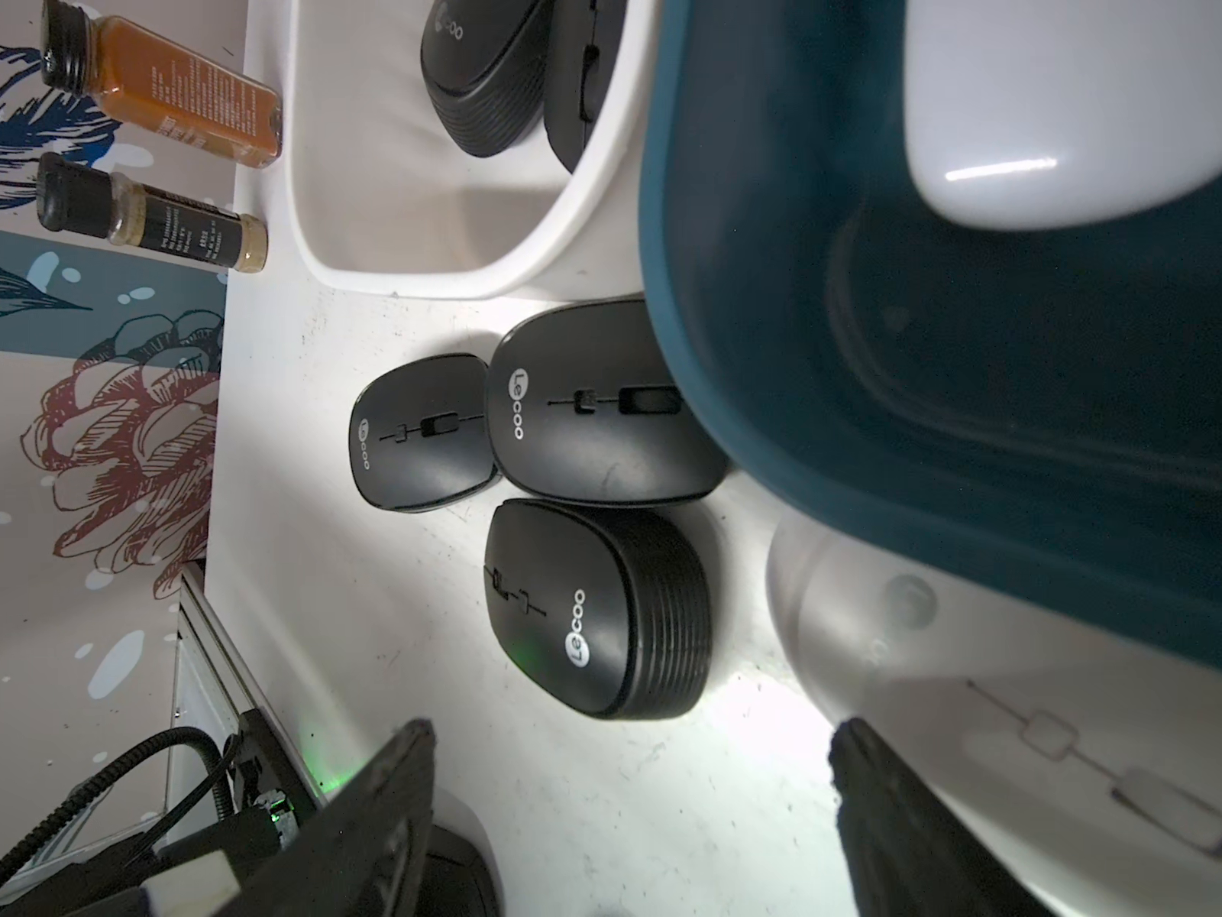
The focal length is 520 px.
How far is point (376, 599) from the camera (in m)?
0.282
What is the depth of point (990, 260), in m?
0.109
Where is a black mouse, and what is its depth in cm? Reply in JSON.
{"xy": [601, 437], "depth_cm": 14.6}
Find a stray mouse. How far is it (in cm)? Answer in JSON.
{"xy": [422, 463], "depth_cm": 20.7}
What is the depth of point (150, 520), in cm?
49.0
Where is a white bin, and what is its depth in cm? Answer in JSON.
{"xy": [422, 221], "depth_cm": 20.9}
